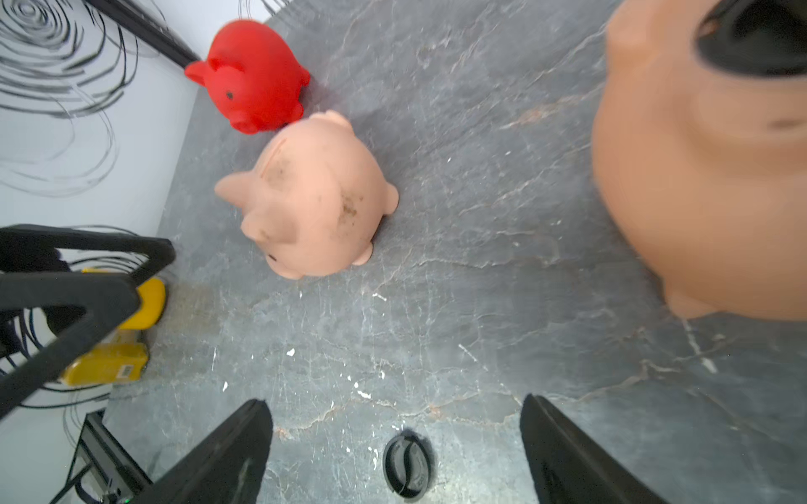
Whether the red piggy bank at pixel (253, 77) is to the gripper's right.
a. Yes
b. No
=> b.
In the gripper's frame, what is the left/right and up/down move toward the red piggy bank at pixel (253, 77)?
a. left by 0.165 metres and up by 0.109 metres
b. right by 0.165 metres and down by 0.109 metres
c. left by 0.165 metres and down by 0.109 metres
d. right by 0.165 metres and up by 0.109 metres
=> a.
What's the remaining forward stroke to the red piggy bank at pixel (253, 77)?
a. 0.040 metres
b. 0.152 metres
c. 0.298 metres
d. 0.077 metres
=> c.
